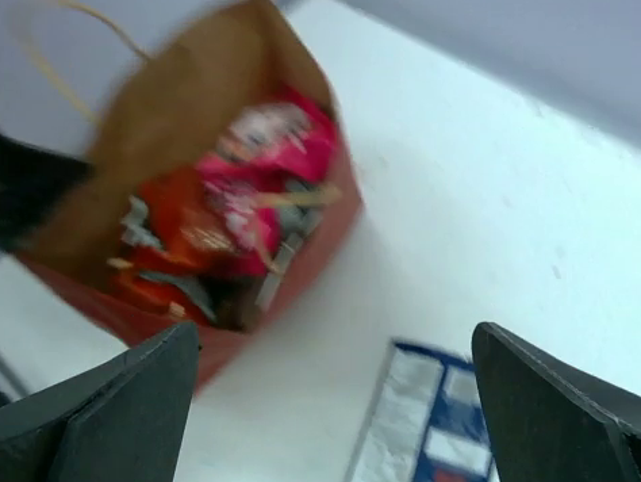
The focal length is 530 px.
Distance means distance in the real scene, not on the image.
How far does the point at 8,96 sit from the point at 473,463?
66.4 cm

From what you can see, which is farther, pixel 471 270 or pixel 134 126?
pixel 471 270

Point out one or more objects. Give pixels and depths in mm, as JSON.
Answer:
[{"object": "blue-and-white packet", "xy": [423, 458], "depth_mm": 508}]

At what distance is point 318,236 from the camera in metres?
0.45

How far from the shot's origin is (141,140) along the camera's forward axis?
1.548 feet

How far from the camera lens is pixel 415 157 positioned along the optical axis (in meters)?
0.69

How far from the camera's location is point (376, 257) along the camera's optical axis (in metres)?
0.63

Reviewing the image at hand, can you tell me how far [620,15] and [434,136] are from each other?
0.803ft

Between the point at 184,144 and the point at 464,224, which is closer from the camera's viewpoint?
the point at 184,144

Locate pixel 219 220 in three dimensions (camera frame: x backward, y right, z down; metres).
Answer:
(-0.435, -0.081, -0.016)

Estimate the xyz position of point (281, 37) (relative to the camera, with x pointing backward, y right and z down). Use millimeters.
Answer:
(-498, -35, -186)

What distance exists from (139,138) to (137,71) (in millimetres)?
55

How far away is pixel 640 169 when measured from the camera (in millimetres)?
640

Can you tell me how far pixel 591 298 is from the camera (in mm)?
569

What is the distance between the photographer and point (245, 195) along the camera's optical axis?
0.46 meters

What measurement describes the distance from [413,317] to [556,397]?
1.657 feet

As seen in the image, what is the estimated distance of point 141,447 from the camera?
0.346 ft

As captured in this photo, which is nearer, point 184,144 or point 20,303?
point 184,144
